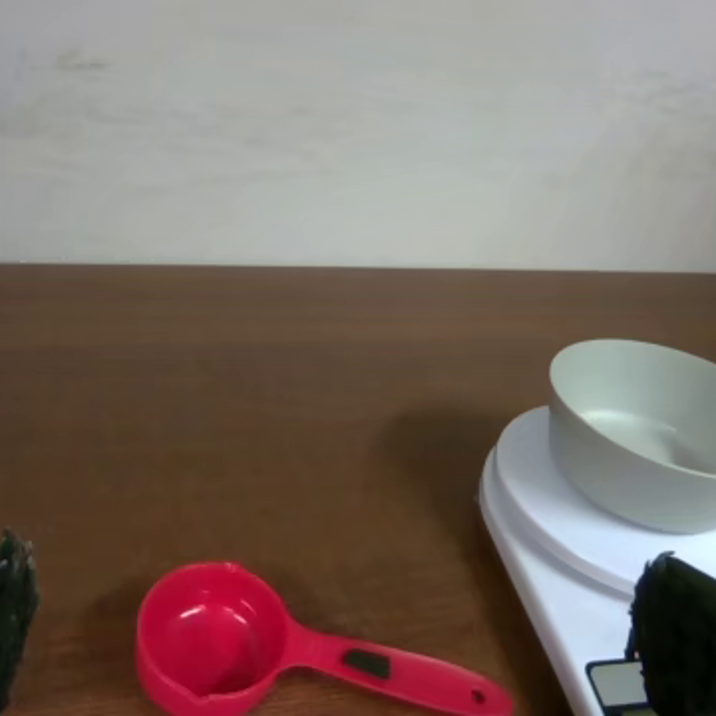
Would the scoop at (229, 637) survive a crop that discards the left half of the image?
No
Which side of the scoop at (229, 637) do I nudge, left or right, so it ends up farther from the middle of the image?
Right
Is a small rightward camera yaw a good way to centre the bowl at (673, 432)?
Yes
